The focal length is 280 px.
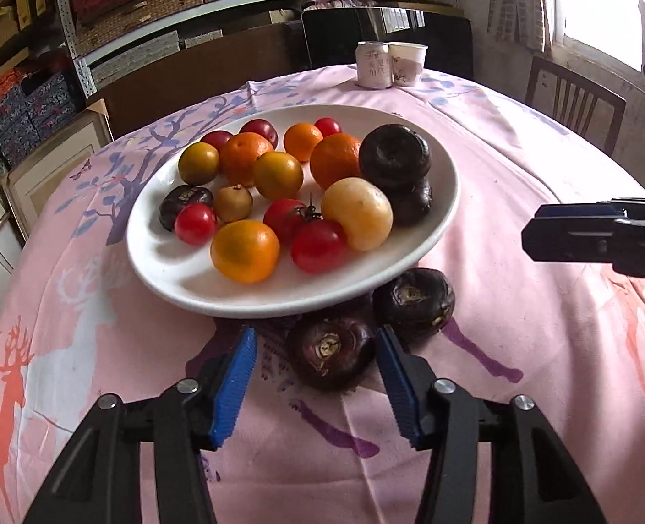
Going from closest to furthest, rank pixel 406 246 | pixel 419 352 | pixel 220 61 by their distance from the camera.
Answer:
1. pixel 419 352
2. pixel 406 246
3. pixel 220 61

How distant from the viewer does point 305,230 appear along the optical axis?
0.15 meters

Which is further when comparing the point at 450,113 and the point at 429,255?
the point at 450,113

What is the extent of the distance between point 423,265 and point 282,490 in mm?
148

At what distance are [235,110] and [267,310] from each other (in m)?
0.42

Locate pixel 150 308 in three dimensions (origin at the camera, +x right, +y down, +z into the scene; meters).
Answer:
(-0.117, 0.032, 0.165)

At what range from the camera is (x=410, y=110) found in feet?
1.13

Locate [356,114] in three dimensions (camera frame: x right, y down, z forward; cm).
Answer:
(3.6, -15.4, 26.4)

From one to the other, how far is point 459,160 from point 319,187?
0.496ft

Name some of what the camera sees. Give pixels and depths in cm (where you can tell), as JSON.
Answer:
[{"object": "pale potato", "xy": [358, 214], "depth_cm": 14.5}, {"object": "drink can", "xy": [373, 65], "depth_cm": 40.0}, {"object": "white plate", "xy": [172, 278], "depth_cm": 16.0}, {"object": "wooden chair", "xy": [575, 99]}, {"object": "paper cup", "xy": [408, 63], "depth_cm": 40.0}]

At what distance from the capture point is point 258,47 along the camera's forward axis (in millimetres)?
882

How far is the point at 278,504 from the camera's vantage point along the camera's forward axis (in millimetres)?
89

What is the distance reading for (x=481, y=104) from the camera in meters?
0.35

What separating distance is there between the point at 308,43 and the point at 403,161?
1102 millimetres

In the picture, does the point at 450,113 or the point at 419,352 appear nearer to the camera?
the point at 419,352

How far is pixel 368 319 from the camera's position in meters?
0.14

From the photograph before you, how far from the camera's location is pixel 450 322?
14.0 cm

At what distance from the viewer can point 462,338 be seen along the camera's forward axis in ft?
0.44
